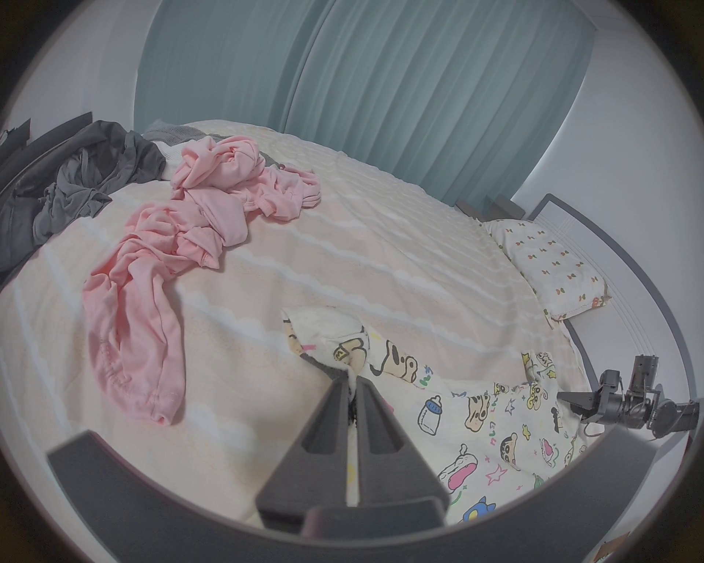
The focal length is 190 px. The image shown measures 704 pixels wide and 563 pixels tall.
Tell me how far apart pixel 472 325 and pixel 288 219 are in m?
0.32

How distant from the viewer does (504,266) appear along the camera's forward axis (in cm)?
56.9

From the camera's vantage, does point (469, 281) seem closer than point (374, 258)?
No

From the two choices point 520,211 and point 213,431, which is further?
point 520,211

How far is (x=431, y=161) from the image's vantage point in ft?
3.44

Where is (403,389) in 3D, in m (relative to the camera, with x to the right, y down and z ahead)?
(0.039, 0.079, 0.125)

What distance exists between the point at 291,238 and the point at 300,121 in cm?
118.4

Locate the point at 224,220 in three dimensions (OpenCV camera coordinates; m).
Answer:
(-0.137, -0.067, 0.177)

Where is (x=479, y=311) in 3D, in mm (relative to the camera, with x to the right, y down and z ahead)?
(230, 53, 298)

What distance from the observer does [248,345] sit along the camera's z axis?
0.438 feet

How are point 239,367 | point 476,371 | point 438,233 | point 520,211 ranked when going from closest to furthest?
point 239,367 < point 476,371 < point 438,233 < point 520,211

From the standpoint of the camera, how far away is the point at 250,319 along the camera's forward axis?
0.488 ft

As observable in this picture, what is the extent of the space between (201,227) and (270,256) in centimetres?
8.2

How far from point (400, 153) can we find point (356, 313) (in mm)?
1225

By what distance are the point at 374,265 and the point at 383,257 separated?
0.03 m

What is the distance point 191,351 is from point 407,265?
28.6 cm

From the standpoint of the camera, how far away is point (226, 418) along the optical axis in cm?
9.3

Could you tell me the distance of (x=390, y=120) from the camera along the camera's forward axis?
0.90 metres

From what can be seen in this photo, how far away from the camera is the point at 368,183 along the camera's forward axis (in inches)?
22.85

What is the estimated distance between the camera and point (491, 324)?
11.21 inches

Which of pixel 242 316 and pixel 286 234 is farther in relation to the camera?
pixel 286 234

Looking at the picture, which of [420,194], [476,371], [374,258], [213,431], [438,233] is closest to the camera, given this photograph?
[213,431]

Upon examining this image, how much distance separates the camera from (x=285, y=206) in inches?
9.67
